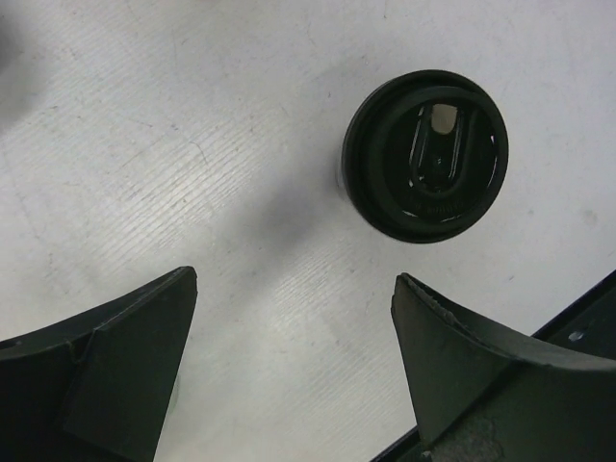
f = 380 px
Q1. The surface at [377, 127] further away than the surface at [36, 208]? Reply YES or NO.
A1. NO

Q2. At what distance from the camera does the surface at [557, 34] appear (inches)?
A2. It's roughly 11.6 inches from the lens.

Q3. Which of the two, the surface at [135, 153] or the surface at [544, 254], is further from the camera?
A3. Farther: the surface at [544, 254]

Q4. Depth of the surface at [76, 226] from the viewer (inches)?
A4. It's 10.6 inches away.

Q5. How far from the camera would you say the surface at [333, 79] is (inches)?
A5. Estimated at 11.0 inches.

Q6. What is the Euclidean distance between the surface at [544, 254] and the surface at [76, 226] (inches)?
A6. Approximately 14.7 inches.

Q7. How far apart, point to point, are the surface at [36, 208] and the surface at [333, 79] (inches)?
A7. Around 9.2 inches, point to point.

